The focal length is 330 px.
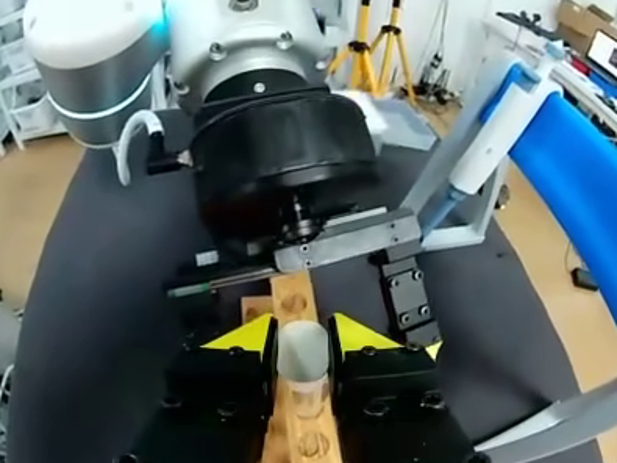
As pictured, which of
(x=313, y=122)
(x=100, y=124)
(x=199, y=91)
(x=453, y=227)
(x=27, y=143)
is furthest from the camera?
(x=27, y=143)

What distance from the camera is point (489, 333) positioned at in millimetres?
344

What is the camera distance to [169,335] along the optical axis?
327 millimetres

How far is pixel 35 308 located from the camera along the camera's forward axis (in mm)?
312

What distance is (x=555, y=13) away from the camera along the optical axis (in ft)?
6.154

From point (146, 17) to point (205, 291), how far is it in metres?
0.174

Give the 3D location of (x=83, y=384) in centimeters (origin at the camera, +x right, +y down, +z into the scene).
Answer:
(-24.3, 17.5, 27.2)

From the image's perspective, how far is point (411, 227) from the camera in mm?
160

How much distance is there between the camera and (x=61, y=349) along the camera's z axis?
0.291 m

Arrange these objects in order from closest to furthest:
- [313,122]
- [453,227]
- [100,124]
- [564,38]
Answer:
[313,122] → [100,124] → [453,227] → [564,38]

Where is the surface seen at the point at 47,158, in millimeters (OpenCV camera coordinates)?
(-1705, -424, 1617)

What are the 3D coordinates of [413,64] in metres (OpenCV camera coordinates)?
(0.833, -1.290, 2.263)

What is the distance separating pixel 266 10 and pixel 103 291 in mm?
365

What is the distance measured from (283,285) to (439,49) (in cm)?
260.8

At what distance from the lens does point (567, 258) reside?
4.559ft

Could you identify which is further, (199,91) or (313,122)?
(199,91)

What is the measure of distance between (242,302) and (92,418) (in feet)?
0.723

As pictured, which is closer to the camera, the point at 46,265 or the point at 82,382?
the point at 82,382

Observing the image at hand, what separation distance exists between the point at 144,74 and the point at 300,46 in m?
0.142

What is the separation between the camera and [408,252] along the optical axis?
16.5 cm

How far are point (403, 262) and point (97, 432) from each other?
33.8cm

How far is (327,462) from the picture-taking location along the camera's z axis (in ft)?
0.626

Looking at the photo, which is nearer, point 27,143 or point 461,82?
point 27,143
